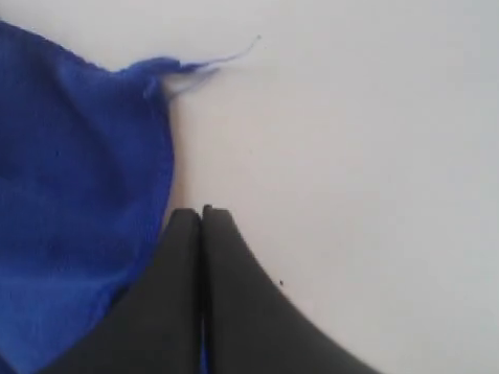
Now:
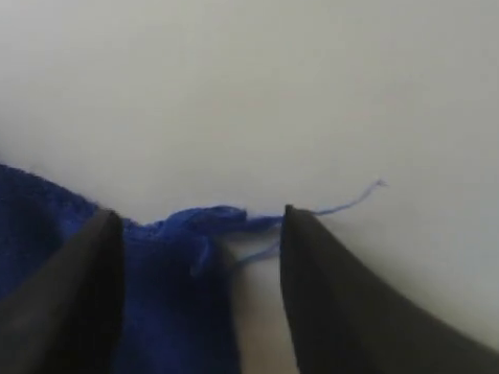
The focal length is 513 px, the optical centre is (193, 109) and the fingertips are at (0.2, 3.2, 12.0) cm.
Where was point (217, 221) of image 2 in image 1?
[161, 67]
